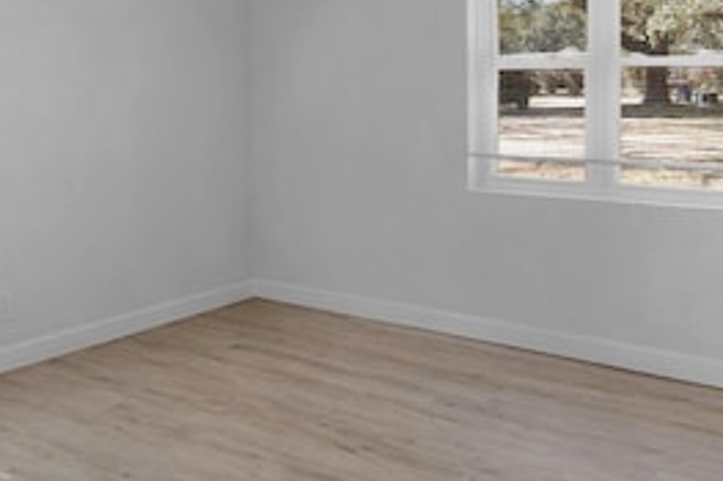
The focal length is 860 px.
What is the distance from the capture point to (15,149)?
167 inches

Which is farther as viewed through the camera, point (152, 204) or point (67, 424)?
point (152, 204)

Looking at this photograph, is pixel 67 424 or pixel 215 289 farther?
pixel 215 289

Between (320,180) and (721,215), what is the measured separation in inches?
91.8

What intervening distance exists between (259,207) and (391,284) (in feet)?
3.52

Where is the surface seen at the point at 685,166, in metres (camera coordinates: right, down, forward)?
(1.50, -0.34, 3.83)

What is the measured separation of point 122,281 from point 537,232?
2236mm

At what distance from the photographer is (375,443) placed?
133 inches

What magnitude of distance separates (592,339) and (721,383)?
627mm

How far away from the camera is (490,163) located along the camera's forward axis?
453cm

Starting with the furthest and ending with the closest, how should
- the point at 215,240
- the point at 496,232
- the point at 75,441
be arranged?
the point at 215,240 > the point at 496,232 > the point at 75,441

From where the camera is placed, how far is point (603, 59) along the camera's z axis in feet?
13.3

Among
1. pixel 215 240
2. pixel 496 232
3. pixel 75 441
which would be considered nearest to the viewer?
pixel 75 441

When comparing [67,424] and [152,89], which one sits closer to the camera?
[67,424]

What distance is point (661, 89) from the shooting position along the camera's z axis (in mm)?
3903

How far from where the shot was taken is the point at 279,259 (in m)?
5.40

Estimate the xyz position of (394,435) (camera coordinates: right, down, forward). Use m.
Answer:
(0.14, 0.72, 3.44)

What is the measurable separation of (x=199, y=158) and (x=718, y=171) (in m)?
2.92

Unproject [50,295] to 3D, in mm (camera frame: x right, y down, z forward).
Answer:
(-1517, 240, 4493)

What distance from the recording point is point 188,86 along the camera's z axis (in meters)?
5.01

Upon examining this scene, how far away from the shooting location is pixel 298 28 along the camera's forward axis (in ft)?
16.6

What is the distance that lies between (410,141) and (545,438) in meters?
1.90

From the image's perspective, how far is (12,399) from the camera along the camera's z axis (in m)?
3.96
